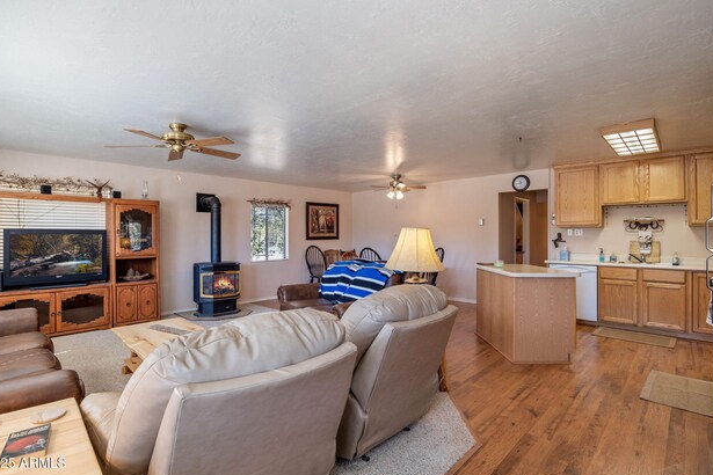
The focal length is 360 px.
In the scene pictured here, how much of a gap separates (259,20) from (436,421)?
259cm

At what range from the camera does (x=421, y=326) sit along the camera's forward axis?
5.99 feet

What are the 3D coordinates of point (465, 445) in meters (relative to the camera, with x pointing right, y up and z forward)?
(0.65, -1.25, 2.16)

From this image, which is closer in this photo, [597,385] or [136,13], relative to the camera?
[136,13]

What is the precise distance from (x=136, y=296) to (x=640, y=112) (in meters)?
6.08

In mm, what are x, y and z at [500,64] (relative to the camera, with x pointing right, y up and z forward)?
(874, 1055, 2201)

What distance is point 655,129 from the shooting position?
3448mm

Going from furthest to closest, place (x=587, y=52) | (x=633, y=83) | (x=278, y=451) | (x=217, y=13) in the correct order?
(x=633, y=83) > (x=587, y=52) > (x=217, y=13) > (x=278, y=451)

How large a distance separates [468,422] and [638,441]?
99cm

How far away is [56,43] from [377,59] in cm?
177

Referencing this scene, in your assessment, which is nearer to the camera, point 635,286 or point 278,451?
point 278,451

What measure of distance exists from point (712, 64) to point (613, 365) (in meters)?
2.64

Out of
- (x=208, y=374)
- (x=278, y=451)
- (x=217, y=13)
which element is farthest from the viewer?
(x=217, y=13)

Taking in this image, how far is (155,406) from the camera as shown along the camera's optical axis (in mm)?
1045

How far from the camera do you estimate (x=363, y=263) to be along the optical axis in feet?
14.1

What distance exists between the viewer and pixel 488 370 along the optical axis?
335cm

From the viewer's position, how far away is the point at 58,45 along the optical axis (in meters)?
1.98

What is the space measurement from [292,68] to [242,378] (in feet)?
6.21

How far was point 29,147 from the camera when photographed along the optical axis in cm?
426

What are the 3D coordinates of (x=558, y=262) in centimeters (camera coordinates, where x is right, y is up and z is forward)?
(287, -36, 515)

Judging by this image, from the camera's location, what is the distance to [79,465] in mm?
980

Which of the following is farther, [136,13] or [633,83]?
[633,83]

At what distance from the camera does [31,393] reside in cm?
159
